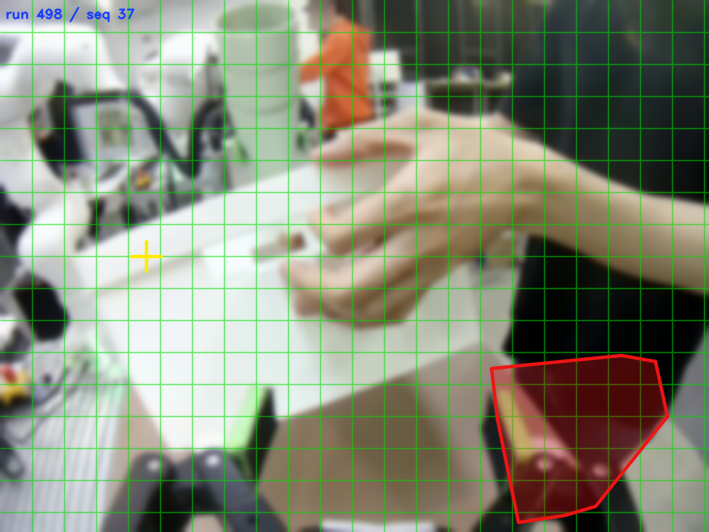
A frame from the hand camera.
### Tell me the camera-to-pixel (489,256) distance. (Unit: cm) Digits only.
252.7

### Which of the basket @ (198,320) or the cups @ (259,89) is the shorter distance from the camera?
basket

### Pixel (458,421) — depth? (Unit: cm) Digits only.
50.2

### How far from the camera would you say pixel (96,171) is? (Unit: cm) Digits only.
253.7

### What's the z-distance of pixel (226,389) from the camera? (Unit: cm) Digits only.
26.0

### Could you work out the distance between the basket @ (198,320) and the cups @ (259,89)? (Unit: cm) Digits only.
26.2

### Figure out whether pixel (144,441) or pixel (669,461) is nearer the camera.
pixel (144,441)

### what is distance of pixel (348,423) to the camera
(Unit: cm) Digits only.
51.9

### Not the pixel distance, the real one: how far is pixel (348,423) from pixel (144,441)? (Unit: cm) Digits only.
30.6

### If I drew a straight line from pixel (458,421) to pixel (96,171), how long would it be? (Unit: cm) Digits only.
309.9

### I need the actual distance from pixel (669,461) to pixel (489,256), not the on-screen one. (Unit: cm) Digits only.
169.8

